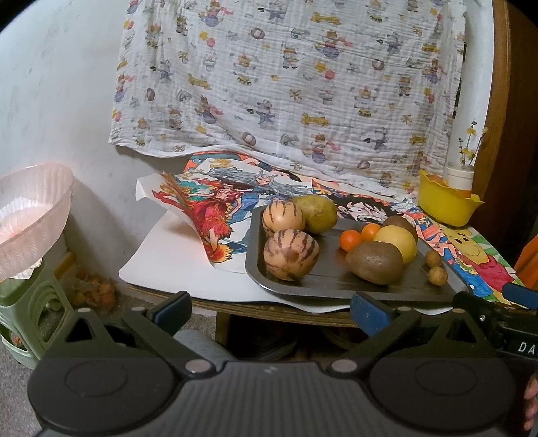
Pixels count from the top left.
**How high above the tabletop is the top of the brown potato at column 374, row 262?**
around 50 mm

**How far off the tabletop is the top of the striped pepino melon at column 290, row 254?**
around 54 mm

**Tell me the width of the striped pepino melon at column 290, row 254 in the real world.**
around 50 mm

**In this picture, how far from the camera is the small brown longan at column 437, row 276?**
around 271 mm

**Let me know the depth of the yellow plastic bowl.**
around 512 mm

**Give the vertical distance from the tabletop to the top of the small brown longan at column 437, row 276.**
around 32 mm

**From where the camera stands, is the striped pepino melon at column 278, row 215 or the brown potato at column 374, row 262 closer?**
the brown potato

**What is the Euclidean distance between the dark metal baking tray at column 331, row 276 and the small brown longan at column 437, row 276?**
around 150 mm

